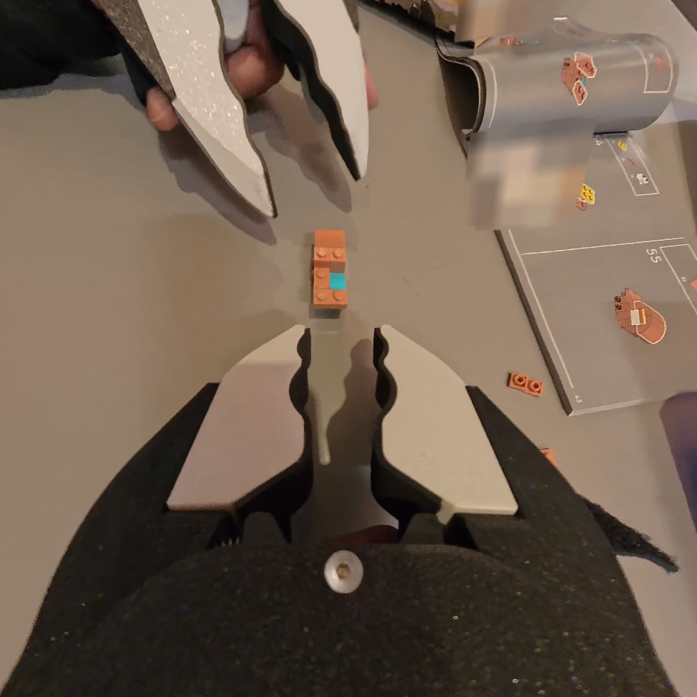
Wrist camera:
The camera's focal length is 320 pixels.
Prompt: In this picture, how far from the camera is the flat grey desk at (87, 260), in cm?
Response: 16.9

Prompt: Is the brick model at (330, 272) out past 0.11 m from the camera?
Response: yes

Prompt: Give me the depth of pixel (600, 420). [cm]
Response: 16.5

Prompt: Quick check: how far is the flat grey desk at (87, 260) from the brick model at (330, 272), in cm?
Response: 13.2

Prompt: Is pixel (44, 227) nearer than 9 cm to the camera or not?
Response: no

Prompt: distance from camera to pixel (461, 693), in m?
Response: 0.039

